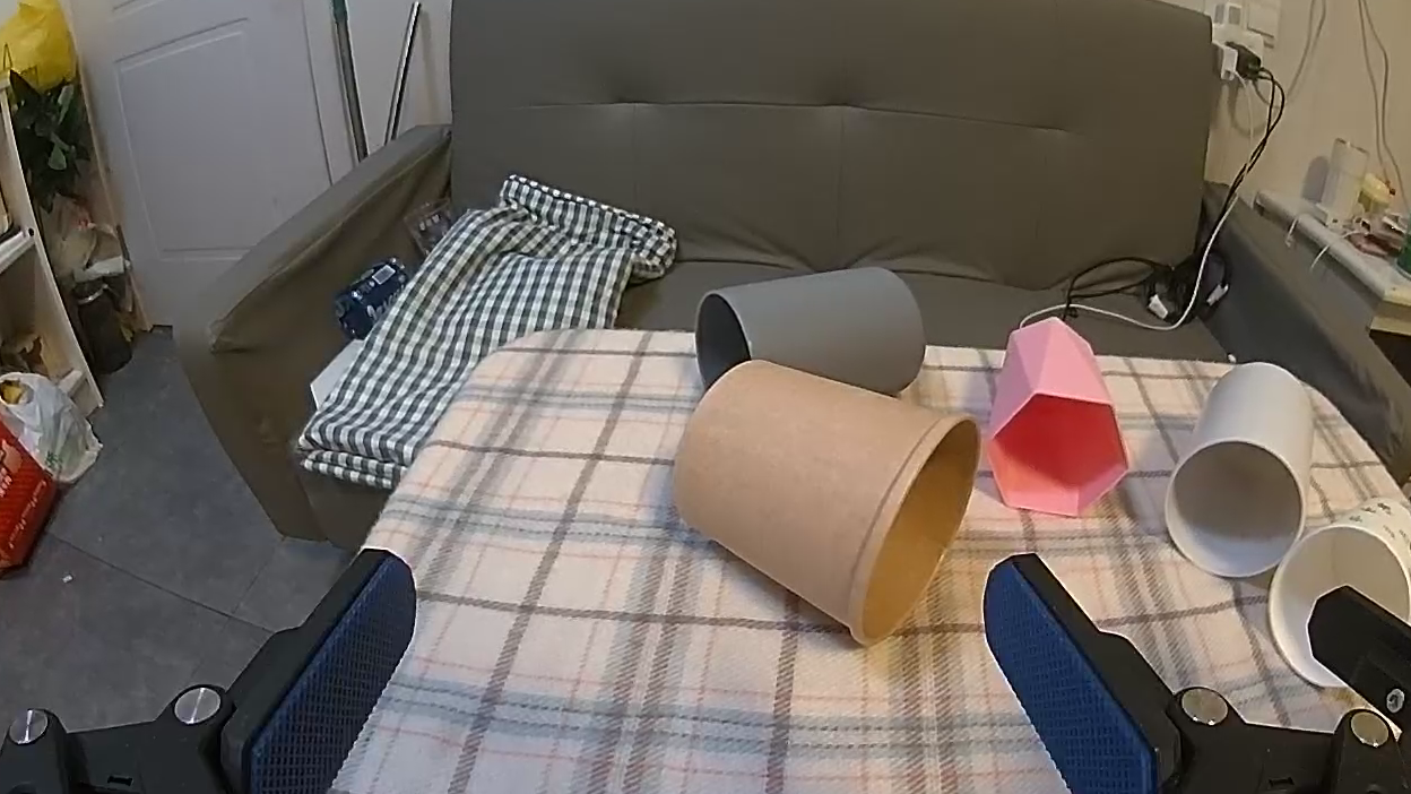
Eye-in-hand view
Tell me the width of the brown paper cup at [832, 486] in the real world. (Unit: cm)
7.1 cm.

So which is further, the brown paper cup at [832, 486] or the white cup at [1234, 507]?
The white cup.

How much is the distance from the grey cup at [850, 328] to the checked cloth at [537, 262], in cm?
58.4 cm.

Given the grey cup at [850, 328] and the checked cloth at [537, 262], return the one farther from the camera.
The checked cloth.

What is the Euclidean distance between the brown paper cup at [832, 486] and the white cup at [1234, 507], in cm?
22.6 cm.

